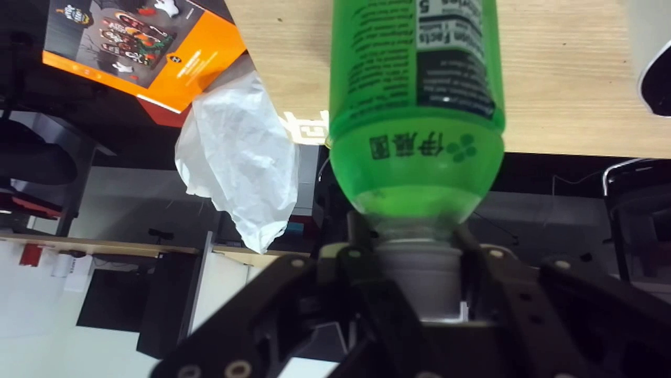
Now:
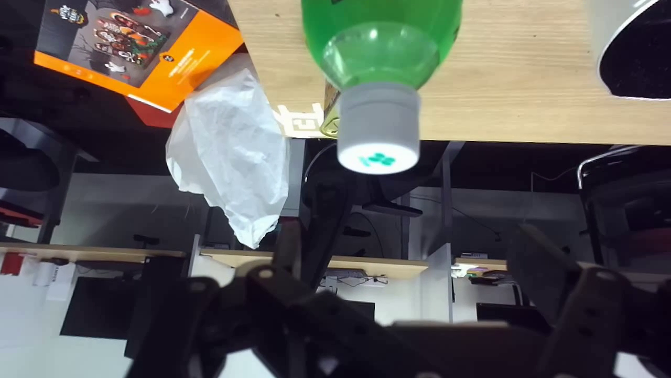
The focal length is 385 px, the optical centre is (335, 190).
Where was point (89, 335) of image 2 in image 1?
[104, 327]
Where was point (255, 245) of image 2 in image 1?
[262, 251]
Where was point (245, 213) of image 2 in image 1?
[252, 219]
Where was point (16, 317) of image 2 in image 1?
[34, 307]
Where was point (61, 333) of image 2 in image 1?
[77, 323]
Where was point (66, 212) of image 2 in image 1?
[84, 206]
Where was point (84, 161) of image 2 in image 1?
[102, 155]
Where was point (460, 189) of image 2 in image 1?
hidden
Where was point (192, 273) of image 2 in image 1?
[205, 268]
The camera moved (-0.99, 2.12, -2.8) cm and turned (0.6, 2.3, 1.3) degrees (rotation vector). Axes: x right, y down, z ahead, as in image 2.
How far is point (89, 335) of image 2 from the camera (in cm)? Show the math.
In image 1: (104, 327)
Lens distortion: small
With the camera's turn undone = (104, 327) rotated by (-0.6, -2.3, -1.3) degrees = (85, 341)
Disparity in y = 341 - 335 = 6 px, too small to triangulate
Depth by eye ≈ 243.6 cm
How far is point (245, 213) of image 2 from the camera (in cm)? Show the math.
In image 1: (252, 219)
Lens distortion: small
With the camera's turn undone = (252, 219) rotated by (-0.6, -2.3, -1.3) degrees = (236, 225)
Disparity in y = 225 - 213 = 12 px
Pixels from centre = 225 - 190 = 35 px
Depth = (focal length * move down - pixels from centre * move ahead) / disparity = (385 * 2.12 - 35 * (-2.8)) / 12 = (816.2 - (-98)) / 12 = 914.2 / 12 = 76.2 cm
